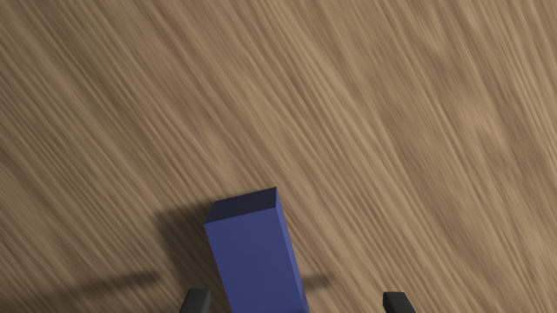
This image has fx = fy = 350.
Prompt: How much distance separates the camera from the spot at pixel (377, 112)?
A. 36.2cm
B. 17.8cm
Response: B

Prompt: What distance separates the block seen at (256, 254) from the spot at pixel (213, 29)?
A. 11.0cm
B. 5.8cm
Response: A

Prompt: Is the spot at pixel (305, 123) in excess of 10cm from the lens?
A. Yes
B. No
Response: A

